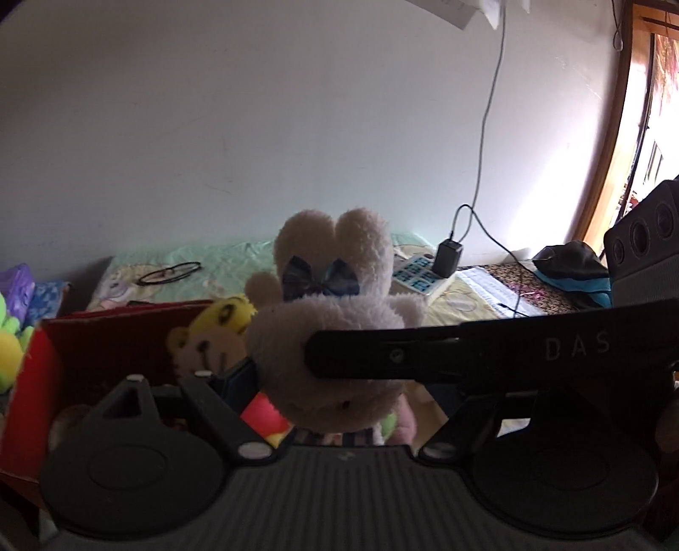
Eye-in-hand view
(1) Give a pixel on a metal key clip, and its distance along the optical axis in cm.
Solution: not in frame
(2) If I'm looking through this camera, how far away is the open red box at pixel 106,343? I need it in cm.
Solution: ~25.5 centimeters
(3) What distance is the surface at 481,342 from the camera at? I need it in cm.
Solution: ~7.6 centimeters
